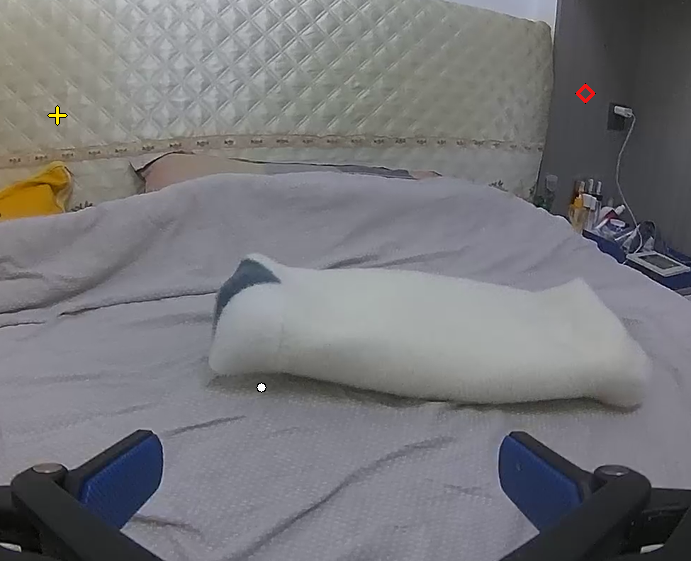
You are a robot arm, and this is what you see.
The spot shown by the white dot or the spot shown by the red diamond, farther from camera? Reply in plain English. Of the spot shown by the white dot and the spot shown by the red diamond, the one farther from the camera is the spot shown by the red diamond.
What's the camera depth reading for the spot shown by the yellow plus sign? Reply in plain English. The distance between the lens and the spot shown by the yellow plus sign is 91.1 centimetres.
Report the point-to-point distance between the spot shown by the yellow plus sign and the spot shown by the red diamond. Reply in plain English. Measured in 3D, the distance from the spot shown by the yellow plus sign to the spot shown by the red diamond is 135.2 centimetres.
